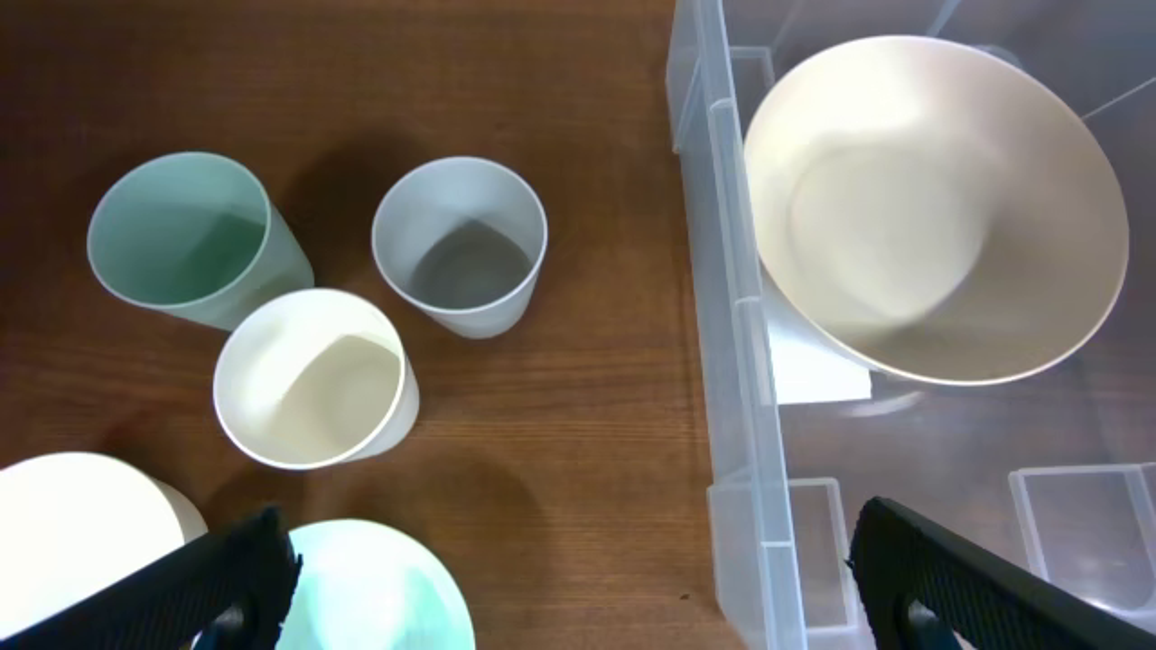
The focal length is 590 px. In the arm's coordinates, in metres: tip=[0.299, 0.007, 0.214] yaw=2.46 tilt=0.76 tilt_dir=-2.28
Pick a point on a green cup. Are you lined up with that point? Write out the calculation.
Green cup: at (194, 251)
Going straight down, the gripper lands at: (564, 518)
Error right in the image ≈ -0.200 m
Error up in the image ≈ 0.132 m
Image right, in the arm's axes = (cos(yaw), sin(yaw)) = (cos(2.46), sin(2.46)) = (-0.777, 0.630)
Image up, in the arm's axes = (-sin(yaw), cos(yaw)) = (-0.630, -0.777)
Move = error right × image right + error up × image up = -0.200 × (-0.777, 0.630) + 0.132 × (-0.630, -0.777) = (0.072, -0.229) m
New position = tip + move = (0.299, 0.007) + (0.072, -0.229) = (0.371, -0.222) m
Distance to move = √(0.072² + (-0.229)²) = 0.240 m
Lined up (within 0.02 m)? 0.240 ≥ 0.02, so no
